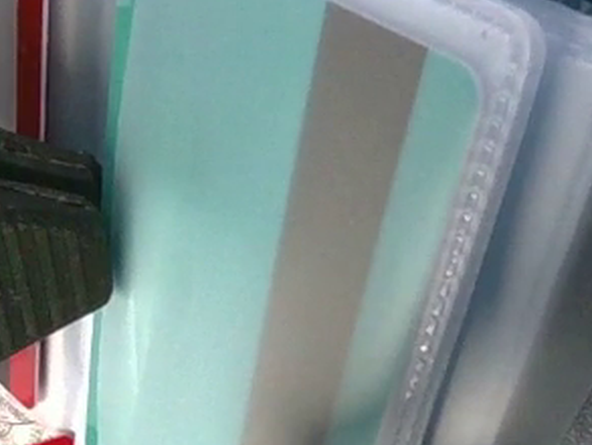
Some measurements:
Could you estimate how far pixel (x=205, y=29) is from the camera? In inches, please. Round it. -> Approximately 4 in.
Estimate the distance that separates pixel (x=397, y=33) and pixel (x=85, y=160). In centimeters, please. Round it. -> Approximately 6 cm.
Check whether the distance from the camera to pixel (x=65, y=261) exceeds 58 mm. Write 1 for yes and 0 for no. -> 1
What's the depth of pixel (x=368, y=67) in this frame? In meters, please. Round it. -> Approximately 0.08 m.
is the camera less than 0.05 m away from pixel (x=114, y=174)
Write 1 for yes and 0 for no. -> 0
